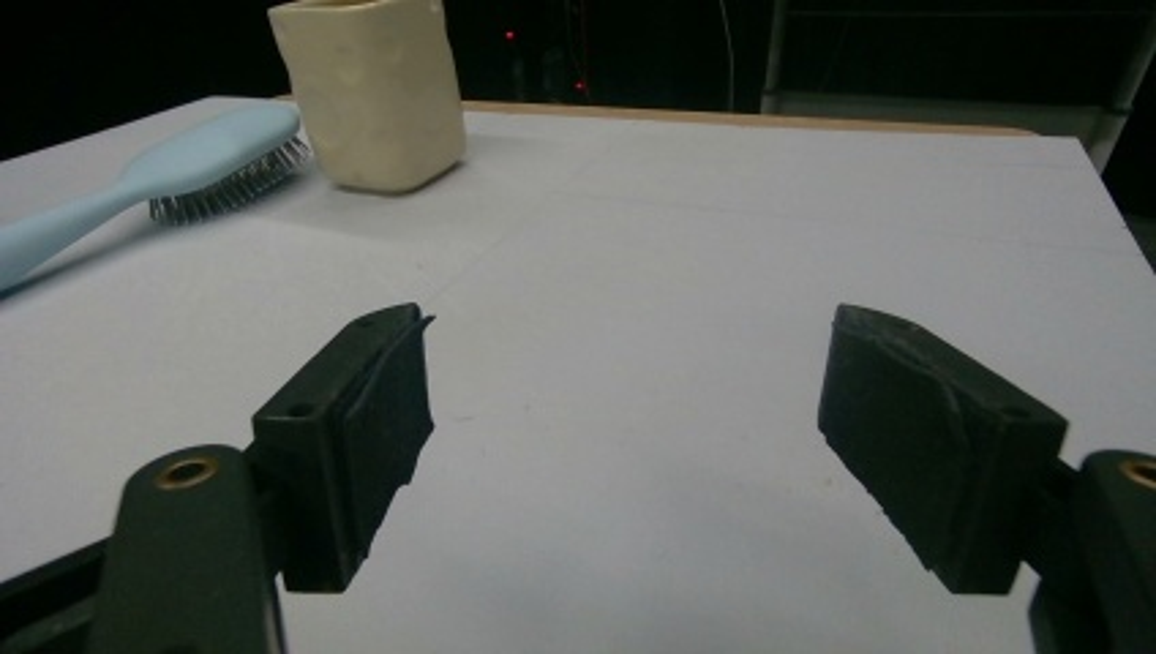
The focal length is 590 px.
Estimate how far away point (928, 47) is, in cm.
138.2
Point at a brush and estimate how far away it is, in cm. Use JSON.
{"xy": [205, 170], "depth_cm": 34.8}
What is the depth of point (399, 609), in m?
0.148
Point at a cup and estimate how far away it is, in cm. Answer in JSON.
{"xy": [366, 58], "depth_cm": 32.0}
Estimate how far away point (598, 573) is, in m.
0.152
